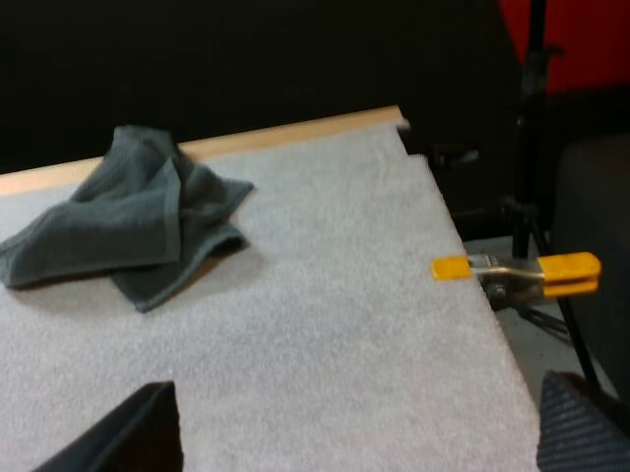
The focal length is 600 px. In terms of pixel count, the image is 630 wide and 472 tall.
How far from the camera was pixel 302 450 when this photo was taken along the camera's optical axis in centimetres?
41.6

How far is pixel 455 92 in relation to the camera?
45.94 inches

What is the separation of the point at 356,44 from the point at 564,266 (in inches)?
28.77

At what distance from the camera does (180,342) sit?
0.498 m

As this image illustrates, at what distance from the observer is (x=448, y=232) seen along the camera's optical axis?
1.814ft

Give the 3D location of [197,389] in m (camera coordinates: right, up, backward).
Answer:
(-0.096, -0.111, -0.463)

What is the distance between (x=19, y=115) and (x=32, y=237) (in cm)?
79.4

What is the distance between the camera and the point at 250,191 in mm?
630

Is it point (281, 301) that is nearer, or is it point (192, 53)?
point (281, 301)

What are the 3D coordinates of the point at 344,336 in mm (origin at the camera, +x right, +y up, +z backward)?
(18, -74, -482)

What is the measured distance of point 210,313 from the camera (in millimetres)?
518

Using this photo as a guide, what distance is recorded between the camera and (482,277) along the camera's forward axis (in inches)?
20.32

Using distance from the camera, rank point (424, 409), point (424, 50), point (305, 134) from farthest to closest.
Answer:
point (424, 50), point (305, 134), point (424, 409)

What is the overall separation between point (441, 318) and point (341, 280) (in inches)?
3.70

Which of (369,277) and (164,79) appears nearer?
(369,277)

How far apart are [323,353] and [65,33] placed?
934mm

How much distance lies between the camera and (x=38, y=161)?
4.204 feet

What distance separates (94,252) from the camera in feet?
1.802

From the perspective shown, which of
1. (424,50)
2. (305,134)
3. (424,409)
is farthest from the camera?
(424,50)

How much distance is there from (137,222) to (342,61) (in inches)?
27.63

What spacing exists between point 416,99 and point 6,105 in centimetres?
81.8

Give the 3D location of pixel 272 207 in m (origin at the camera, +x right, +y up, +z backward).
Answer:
(-0.051, 0.038, -0.607)

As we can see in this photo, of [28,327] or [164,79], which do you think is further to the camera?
[164,79]
